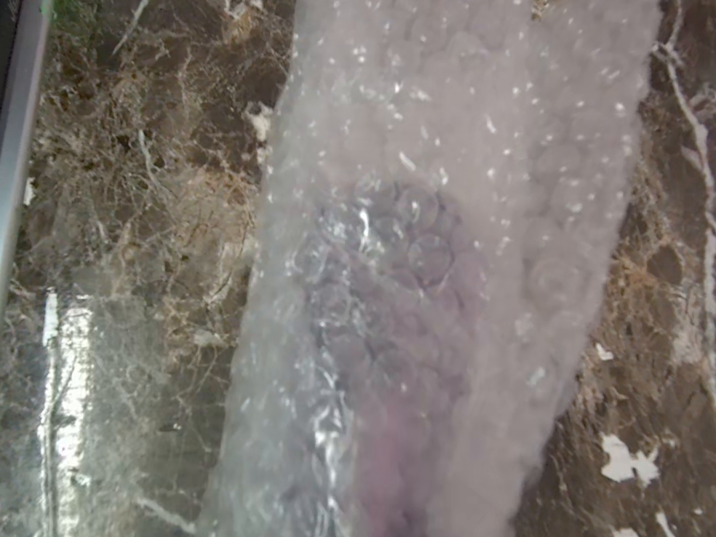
Kindly provide the distance between the spot at pixel (675, 305) and the spot at pixel (38, 366).
a) 23.1 cm b) 39.9 cm c) 69.0 cm d) 13.3 cm

a)

Kindly provide the distance between the spot at pixel (158, 223) and the spot at pixel (589, 418).
a) 16.4 cm b) 26.4 cm

a)

Kindly provide the distance between the spot at pixel (81, 34) and the spot at pixel (36, 342).
a) 35.4 cm b) 11.2 cm c) 62.7 cm d) 19.9 cm

b)

